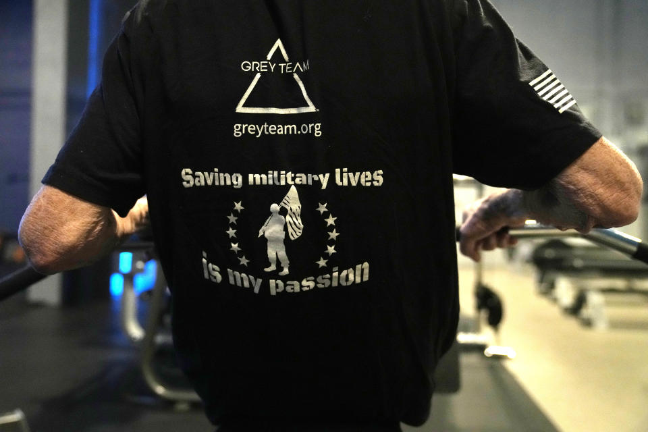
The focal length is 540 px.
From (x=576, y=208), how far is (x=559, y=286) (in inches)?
146

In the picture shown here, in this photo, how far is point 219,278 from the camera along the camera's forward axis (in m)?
0.63

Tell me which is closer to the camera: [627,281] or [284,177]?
[284,177]

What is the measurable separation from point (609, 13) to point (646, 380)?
10.2ft

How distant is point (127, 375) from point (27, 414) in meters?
0.55

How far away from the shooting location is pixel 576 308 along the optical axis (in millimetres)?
3664

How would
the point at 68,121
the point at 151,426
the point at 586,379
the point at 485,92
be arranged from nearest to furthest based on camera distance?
the point at 485,92, the point at 151,426, the point at 586,379, the point at 68,121

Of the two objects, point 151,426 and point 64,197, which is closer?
point 64,197

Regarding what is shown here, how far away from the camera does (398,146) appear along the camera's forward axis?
59 cm

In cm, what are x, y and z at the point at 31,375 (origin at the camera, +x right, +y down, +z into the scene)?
(-137, 75, 255)

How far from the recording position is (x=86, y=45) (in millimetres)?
4074

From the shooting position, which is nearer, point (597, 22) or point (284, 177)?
point (284, 177)

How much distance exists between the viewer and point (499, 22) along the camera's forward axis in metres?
0.59

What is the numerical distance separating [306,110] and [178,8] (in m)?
0.19

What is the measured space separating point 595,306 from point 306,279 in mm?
3432

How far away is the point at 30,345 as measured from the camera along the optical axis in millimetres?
3020

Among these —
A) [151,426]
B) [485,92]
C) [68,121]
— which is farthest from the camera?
[68,121]

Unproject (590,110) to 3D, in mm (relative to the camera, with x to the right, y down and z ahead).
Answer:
(2261, -895, 4602)

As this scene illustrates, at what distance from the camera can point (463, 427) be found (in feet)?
6.80

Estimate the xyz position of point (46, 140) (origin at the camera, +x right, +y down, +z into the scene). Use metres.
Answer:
(-1.97, -0.54, 3.87)

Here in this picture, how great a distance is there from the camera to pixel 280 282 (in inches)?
23.9

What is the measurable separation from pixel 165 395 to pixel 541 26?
3656 millimetres

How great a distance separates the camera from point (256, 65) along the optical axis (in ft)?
1.92
